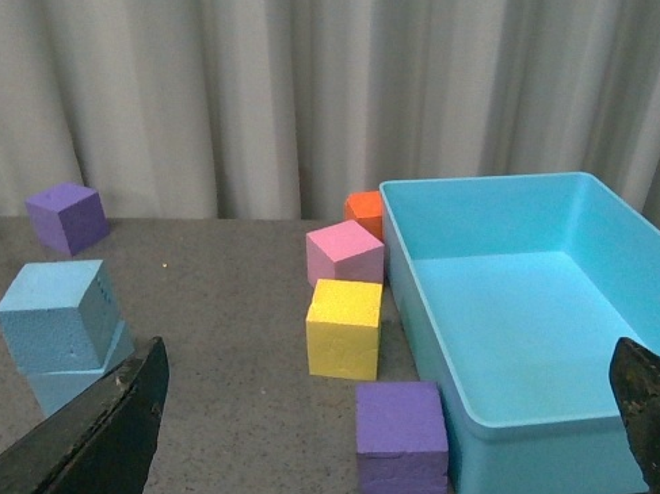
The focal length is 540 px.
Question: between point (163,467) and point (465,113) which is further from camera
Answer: Point (465,113)

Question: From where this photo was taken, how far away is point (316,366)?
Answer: ~467 millimetres

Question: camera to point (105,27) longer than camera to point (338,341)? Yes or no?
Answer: Yes

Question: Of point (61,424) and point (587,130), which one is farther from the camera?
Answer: Point (587,130)

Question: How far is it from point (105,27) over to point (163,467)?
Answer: ~464 millimetres

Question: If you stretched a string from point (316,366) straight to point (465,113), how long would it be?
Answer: ~367 millimetres

